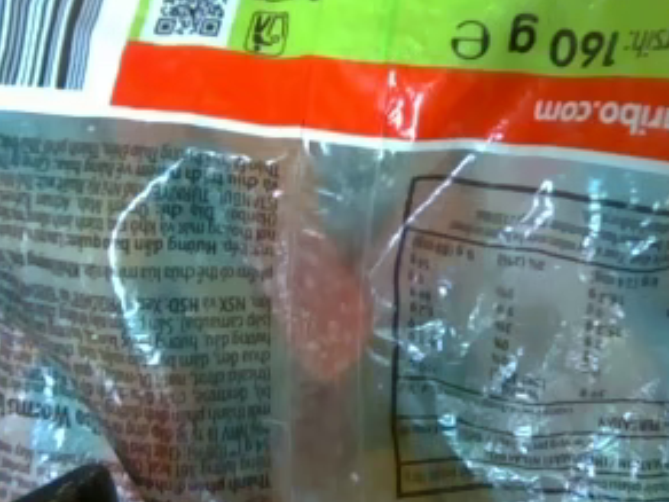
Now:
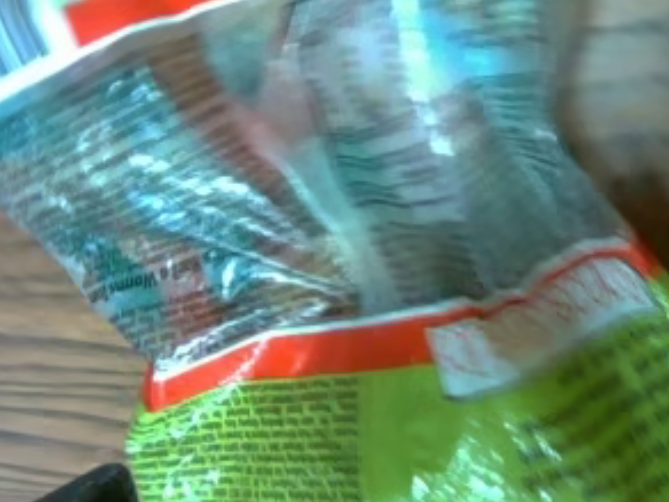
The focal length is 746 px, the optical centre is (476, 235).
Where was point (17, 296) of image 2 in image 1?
out of view
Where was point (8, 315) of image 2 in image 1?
out of view
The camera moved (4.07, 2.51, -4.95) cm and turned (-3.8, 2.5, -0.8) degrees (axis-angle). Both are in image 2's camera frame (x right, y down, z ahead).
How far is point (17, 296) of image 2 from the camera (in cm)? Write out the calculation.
Same point in image 1: out of view, so can't triangulate
Depth by eye ~ 18.6 cm
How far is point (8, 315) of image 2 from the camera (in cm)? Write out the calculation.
Same point in image 1: out of view, so can't triangulate
Depth by eye ~ 18.9 cm
